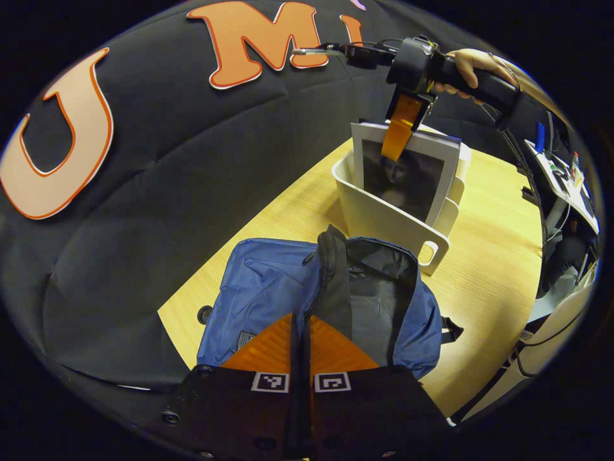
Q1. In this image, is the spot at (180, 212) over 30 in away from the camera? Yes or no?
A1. no

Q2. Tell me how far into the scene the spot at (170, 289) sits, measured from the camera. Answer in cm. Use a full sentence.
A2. The distance between the lens and the spot at (170, 289) is 45.6 cm.

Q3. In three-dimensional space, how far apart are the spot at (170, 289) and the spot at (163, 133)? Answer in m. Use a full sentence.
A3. The Euclidean distance from the spot at (170, 289) to the spot at (163, 133) measures 0.451 m.

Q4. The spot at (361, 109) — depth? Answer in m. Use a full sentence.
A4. Looking through the camera, the spot at (361, 109) is about 0.652 m away.

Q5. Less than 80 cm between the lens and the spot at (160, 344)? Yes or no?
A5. yes

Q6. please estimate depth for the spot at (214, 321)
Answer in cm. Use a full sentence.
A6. From where the picture was taken, the spot at (214, 321) is about 29.0 cm away.

